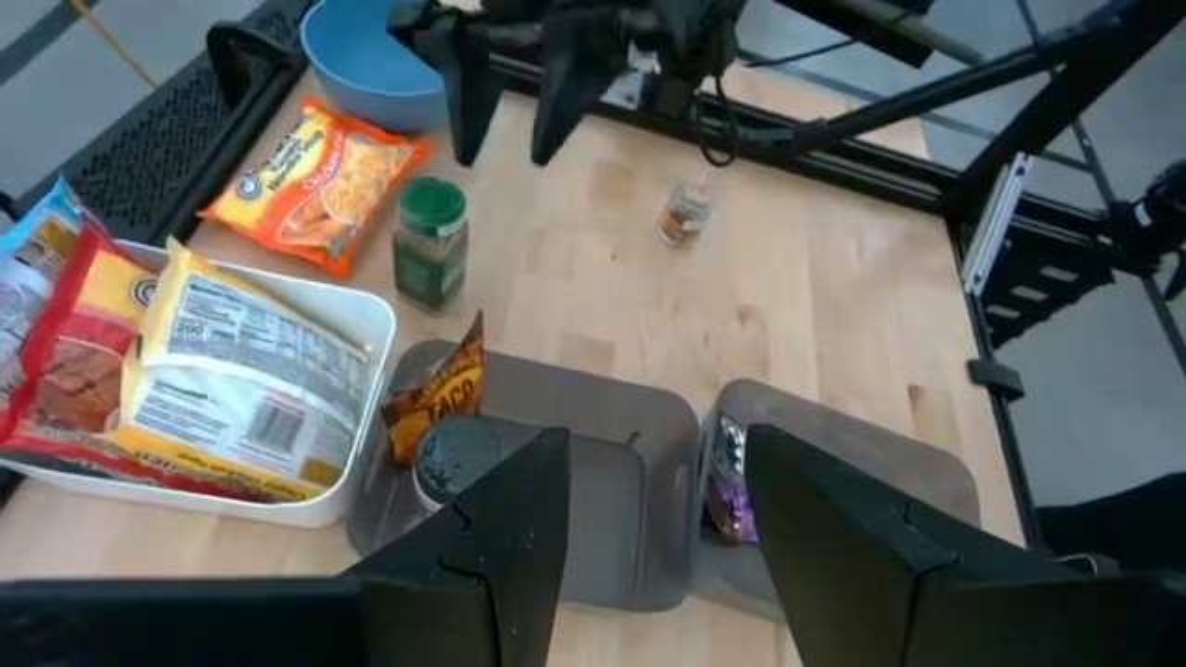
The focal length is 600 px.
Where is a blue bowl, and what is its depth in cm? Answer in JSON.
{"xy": [362, 54], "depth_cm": 56.2}
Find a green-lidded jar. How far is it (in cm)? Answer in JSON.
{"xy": [430, 241], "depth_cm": 40.4}
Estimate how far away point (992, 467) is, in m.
0.531
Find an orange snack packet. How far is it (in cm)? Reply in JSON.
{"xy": [304, 171], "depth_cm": 47.8}
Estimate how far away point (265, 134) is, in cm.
53.0
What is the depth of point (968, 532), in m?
0.065
